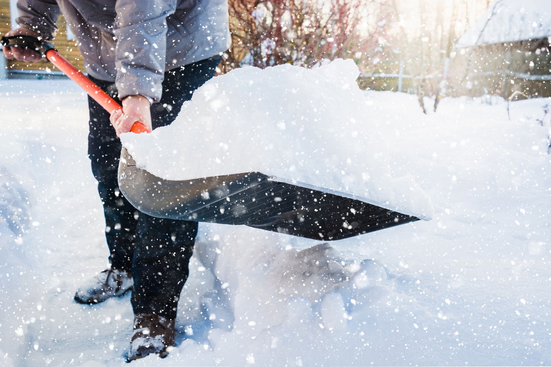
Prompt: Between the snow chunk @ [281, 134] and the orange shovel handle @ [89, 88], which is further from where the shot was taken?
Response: My answer is the orange shovel handle.

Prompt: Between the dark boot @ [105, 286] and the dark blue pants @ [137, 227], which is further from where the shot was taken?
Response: My answer is the dark boot.

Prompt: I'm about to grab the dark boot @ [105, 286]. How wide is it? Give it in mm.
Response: Around 93mm, I'd say.

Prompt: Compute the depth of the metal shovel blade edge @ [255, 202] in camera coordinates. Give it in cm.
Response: Estimated at 111.2cm.

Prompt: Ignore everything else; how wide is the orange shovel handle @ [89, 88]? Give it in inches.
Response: Roughly 1.4in.

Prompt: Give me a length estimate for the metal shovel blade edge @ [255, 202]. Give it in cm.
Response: It's 75.5cm long.

